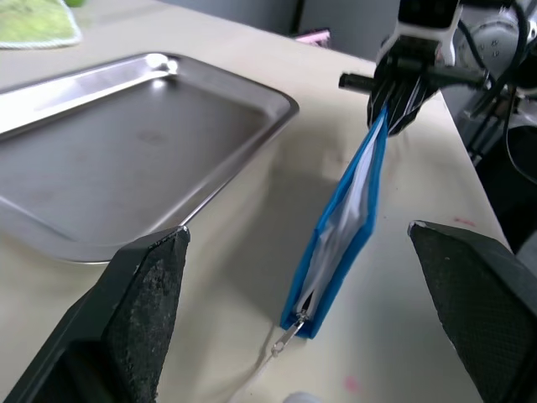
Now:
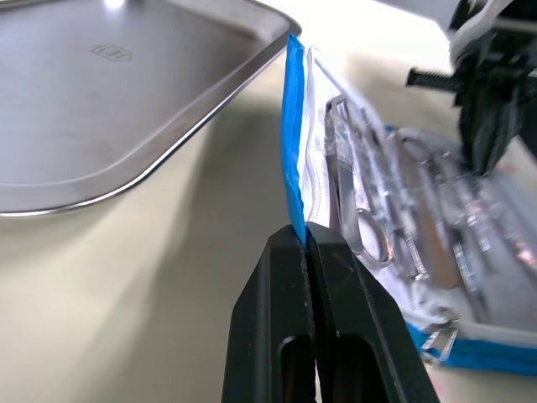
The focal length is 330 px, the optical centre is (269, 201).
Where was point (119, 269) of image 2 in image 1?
hidden
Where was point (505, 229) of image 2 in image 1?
hidden
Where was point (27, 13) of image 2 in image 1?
[97, 106]
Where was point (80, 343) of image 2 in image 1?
hidden
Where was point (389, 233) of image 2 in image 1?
hidden
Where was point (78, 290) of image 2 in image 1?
hidden
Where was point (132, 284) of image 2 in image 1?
hidden
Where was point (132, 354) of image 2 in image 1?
hidden
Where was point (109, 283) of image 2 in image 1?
hidden
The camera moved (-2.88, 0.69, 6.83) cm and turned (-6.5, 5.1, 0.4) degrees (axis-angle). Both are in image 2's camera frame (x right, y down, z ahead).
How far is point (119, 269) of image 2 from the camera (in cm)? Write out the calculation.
In image 1: hidden, so can't triangulate
Depth ≈ 12.2 cm
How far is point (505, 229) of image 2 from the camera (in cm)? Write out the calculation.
In image 1: hidden, so can't triangulate
Depth ≈ 17.5 cm
